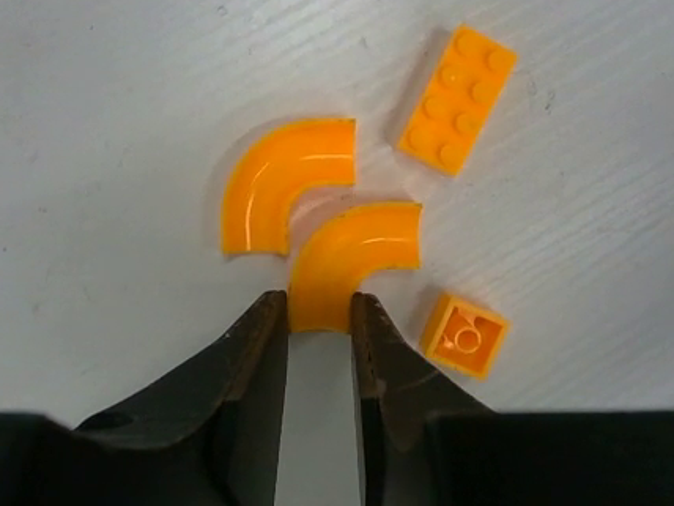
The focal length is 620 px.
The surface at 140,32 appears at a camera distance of 5.7 inches.
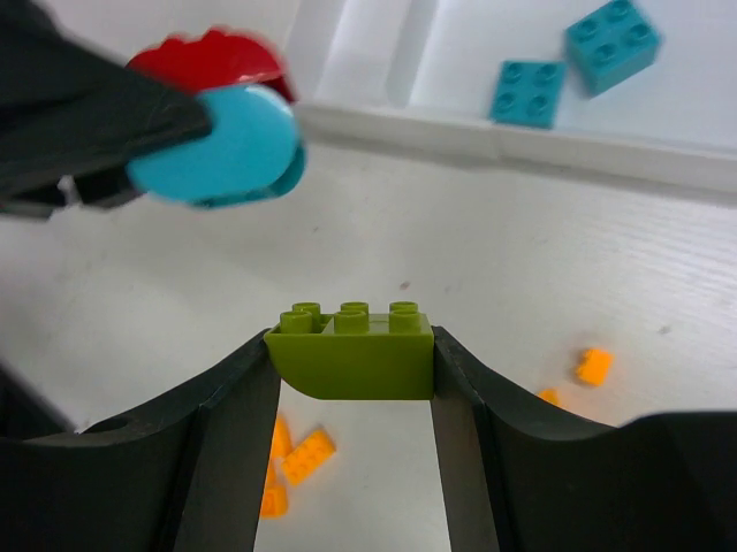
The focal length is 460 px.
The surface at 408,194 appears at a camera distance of 10.5 inches.
